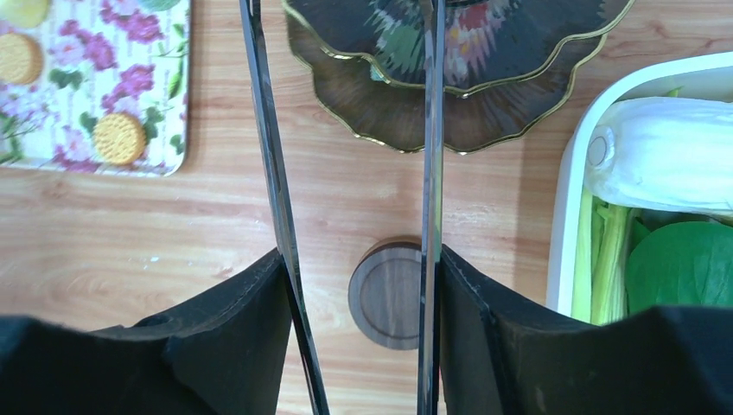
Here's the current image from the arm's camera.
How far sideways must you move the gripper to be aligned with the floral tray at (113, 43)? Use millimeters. 232 mm left
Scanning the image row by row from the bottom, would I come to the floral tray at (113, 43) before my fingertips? no
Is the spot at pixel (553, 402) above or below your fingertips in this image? below
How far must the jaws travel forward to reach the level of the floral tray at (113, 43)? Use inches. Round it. 10 in
